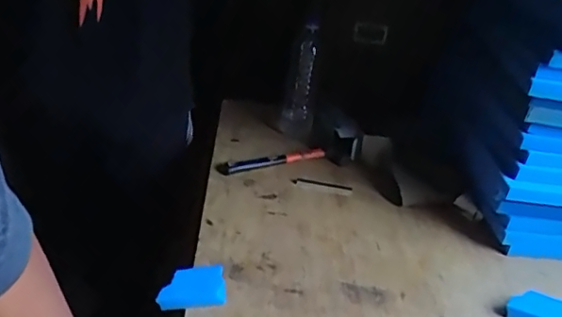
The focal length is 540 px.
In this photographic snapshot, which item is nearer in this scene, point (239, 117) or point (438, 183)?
point (438, 183)

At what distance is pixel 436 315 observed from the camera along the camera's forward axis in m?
0.813

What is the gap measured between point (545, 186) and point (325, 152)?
477 mm

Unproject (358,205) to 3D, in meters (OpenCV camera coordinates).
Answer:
(0.154, 0.092, 1.071)

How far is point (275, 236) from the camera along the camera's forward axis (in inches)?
38.27

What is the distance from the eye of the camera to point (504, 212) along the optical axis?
968 millimetres

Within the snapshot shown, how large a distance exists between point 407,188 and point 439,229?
12.0 cm

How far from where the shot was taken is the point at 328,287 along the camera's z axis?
33.31 inches

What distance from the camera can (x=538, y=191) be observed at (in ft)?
2.995

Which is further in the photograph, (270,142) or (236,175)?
(270,142)

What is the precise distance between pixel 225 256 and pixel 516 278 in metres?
0.488

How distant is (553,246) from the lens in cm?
100.0

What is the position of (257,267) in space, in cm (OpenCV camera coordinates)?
(-3.7, 17.4, 86.6)

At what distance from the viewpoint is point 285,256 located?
36.20 inches

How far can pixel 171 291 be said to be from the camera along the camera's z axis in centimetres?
76.5

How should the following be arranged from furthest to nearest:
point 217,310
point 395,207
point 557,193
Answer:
1. point 395,207
2. point 557,193
3. point 217,310

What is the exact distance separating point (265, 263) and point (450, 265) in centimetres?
32.5

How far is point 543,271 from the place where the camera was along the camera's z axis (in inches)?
37.39

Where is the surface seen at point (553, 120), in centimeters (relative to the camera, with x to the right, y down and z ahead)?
(45.0, -6.3, 89.1)

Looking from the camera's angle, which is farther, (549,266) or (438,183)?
(438,183)

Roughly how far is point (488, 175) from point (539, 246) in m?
0.165

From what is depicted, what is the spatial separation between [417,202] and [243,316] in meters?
0.496

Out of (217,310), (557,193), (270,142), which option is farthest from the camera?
(270,142)
